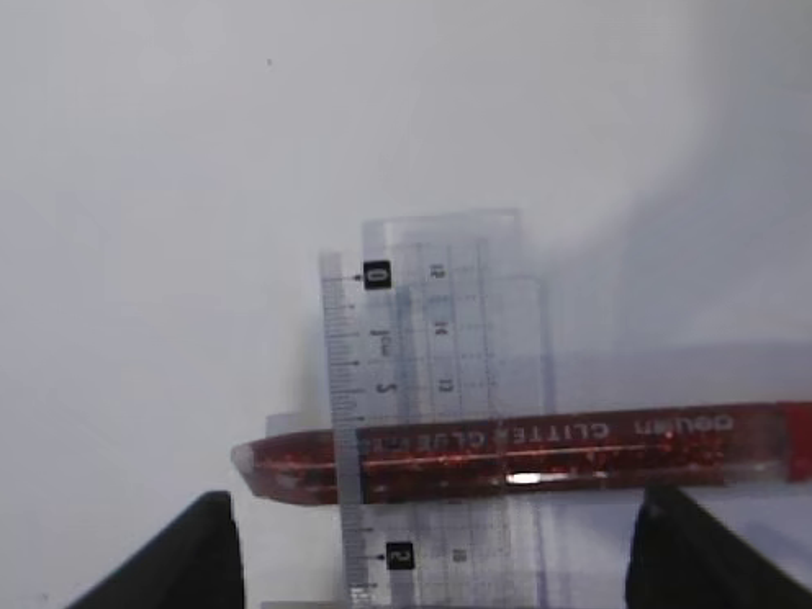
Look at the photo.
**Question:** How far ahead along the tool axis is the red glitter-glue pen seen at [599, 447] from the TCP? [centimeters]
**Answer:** 2.1 centimeters

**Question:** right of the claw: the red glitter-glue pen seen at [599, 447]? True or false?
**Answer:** true

